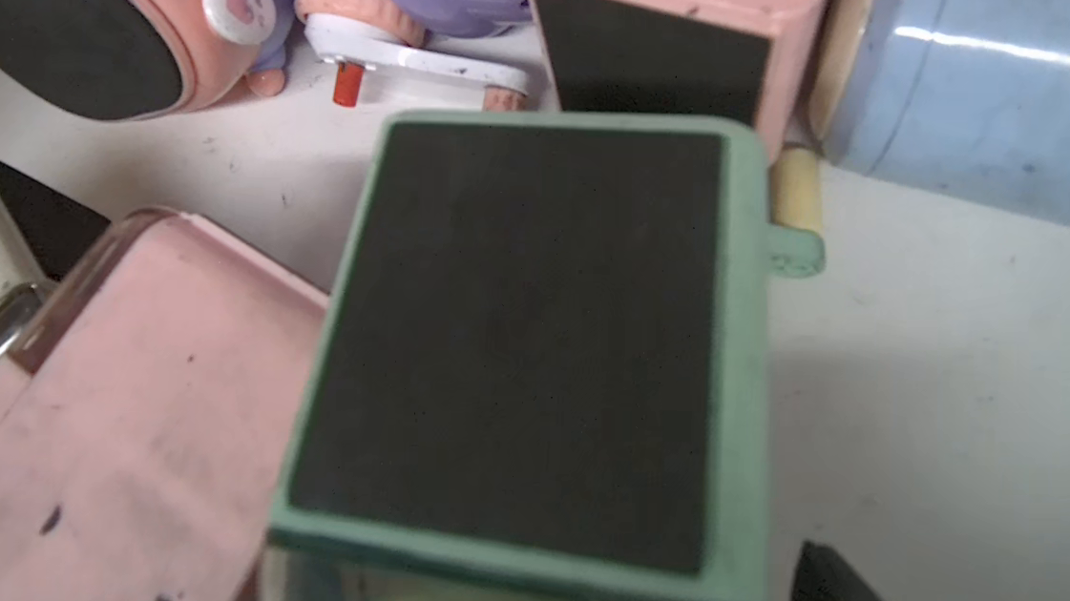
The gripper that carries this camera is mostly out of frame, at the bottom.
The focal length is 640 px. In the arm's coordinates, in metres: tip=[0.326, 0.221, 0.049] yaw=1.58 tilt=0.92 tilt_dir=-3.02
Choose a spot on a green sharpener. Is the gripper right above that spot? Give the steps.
Green sharpener: pixel (526, 361)
Spot straight below the gripper: (569, 580)
Offset right in the picture ≈ 0.000 m
Offset up in the picture ≈ 0.021 m
Picture right, in the arm's axes = (cos(yaw), sin(yaw)) = (cos(1.58), sin(1.58)) = (-0.009, 1.000)
Picture up, in the arm's axes = (-sin(yaw), cos(yaw)) = (-1.000, -0.009)
Move = offset right × picture right + offset up × picture up = 0.000 × (-0.009, 1.000) + 0.021 × (-1.000, -0.009) = (-0.021, 0.000) m
Target = tip + move = (0.326, 0.221) + (-0.021, 0.000) = (0.305, 0.221) m
Distance to move = √((-0.021)² + 0.000²) = 0.021 m
Lined up (within 0.02 m)? 0.021 ≥ 0.02, so no
